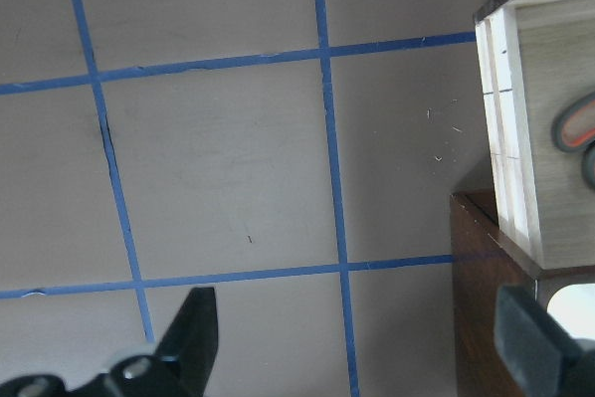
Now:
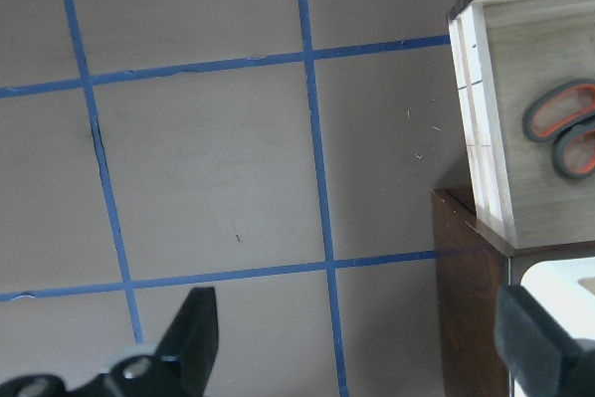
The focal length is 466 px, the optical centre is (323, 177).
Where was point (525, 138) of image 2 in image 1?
[554, 147]
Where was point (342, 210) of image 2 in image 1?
[357, 212]
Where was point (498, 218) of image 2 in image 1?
[524, 234]
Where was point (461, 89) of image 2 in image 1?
[487, 94]
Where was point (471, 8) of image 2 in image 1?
[502, 11]
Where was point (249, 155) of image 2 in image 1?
[261, 155]
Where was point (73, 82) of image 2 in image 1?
[80, 78]
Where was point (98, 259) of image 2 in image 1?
[108, 257]
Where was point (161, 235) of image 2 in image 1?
[172, 235]
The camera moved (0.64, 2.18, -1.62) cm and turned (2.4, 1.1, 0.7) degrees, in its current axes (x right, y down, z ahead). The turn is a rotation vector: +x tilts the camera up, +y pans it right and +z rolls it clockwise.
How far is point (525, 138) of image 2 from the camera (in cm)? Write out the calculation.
Same point in image 1: (554, 147)
Lens distortion: small
Without the rotation = (554, 147) rotated by (-2.4, -1.1, -0.7) degrees = (542, 164)
Parallax in y = 164 - 138 = 26 px
Pixels from centre = 164 - 177 = -13 px
Depth = (focal length * move down - pixels from centre * move ahead) / parallax = (466 * 2.18 - (-13) * (-1.62)) / 26 = (1015.88 - 21.06) / 26 = 994.82 / 26 = 38.3 cm
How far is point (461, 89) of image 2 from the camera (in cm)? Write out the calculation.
Same point in image 1: (487, 94)
Lens distortion: small
Without the rotation = (487, 94) rotated by (-2.4, -1.1, -0.7) degrees = (475, 113)
Parallax in y = 113 - 89 = 24 px
Pixels from centre = 113 - 177 = -64 px
Depth = (focal length * move down - pixels from centre * move ahead) / parallax = (466 * 2.18 - (-64) * (-1.62)) / 24 = (1015.88 - 103.68) / 24 = 912.2 / 24 = 38.0 cm
